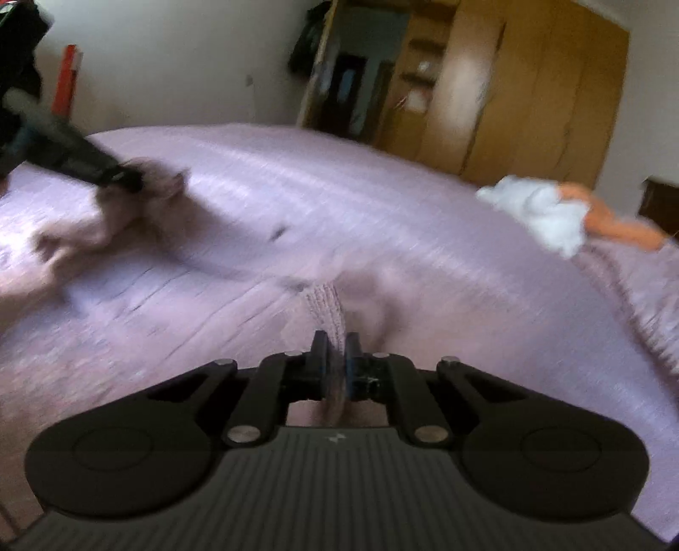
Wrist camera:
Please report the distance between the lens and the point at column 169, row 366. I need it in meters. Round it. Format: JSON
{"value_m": 0.18}
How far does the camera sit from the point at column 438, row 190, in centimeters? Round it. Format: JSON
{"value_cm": 98}
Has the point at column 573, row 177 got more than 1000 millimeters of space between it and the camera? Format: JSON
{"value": true}
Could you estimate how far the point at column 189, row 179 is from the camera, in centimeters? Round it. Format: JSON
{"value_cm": 49}
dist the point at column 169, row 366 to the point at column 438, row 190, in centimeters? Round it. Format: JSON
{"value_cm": 95}
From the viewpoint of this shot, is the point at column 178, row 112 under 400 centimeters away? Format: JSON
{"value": true}
